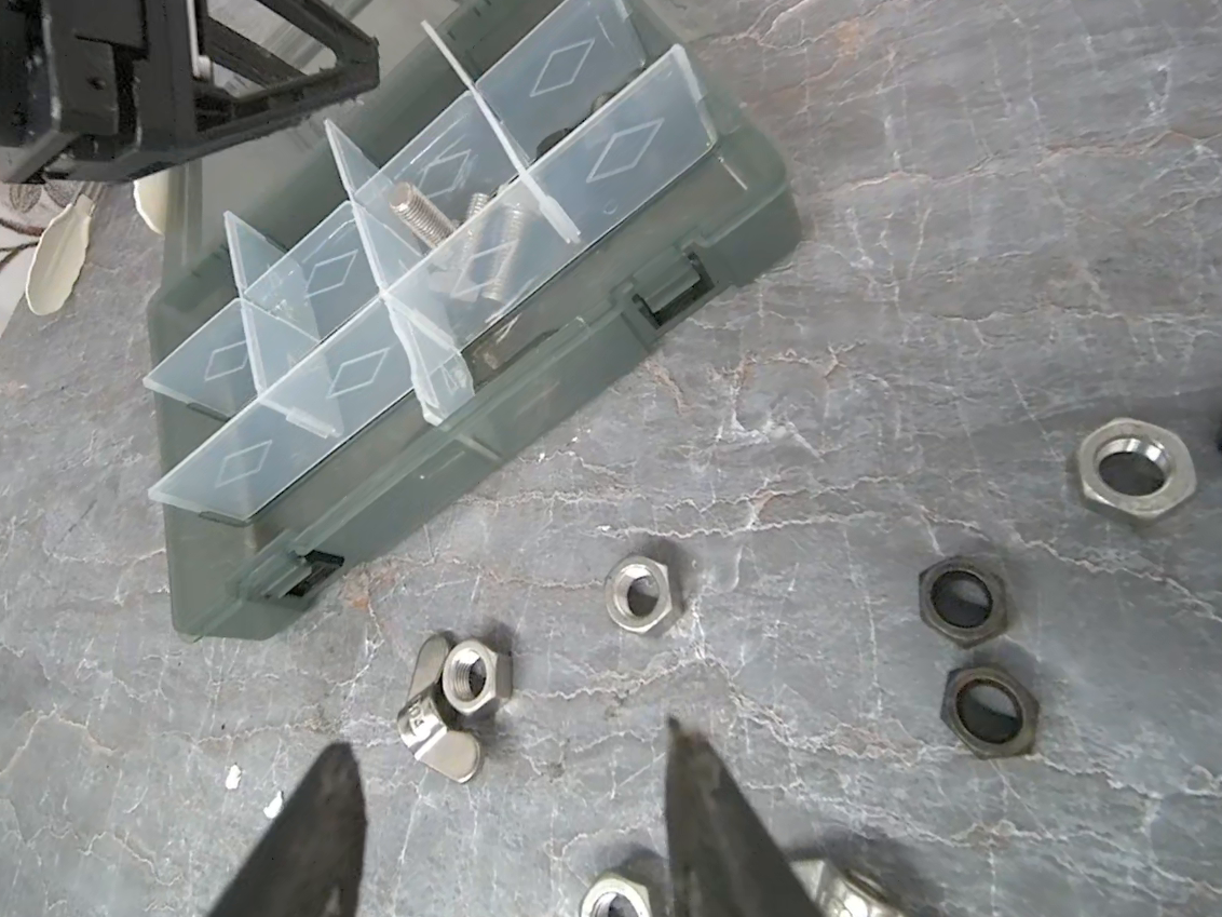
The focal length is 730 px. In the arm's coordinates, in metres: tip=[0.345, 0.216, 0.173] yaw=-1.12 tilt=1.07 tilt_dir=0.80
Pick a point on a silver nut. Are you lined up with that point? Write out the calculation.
Silver nut: at (1134, 466)
Going straight down, the gripper lands at: (794, 787)
Error right in the image ≈ 0.103 m
Error up in the image ≈ 0.071 m
Image right, in the arm's axes = (cos(yaw), sin(yaw)) = (cos(-1.12), sin(-1.12)) = (0.436, -0.900)
Image up, in the arm's axes = (-sin(yaw), cos(yaw)) = (0.900, 0.436)
Move = error right × image right + error up × image up = 0.103 × (0.436, -0.900) + 0.071 × (0.900, 0.436) = (0.109, -0.062) m
Goal = tip + move = (0.345, 0.216) + (0.109, -0.062) = (0.454, 0.154) m
Length of the move = √(0.109² + (-0.062)²) = 0.125 m
Lined up (within 0.02 m)? 0.125 ≥ 0.02, so no
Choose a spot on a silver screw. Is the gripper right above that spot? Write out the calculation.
Silver screw: at (413, 210)
Going straight down, the gripper lands at: (794, 787)
Error right in the image ≈ -0.117 m
Error up in the image ≈ 0.219 m
Image right, in the arm's axes = (cos(yaw), sin(yaw)) = (cos(-1.12), sin(-1.12)) = (0.436, -0.900)
Image up, in the arm's axes = (-sin(yaw), cos(yaw)) = (0.900, 0.436)
Move = error right × image right + error up × image up = -0.117 × (0.436, -0.900) + 0.219 × (0.900, 0.436) = (0.146, 0.201) m
Goal = tip + move = (0.345, 0.216) + (0.146, 0.201) = (0.491, 0.417) m
Length of the move = √(0.146² + 0.201²) = 0.248 m
Lined up (within 0.02 m)? 0.248 ≥ 0.02, so no
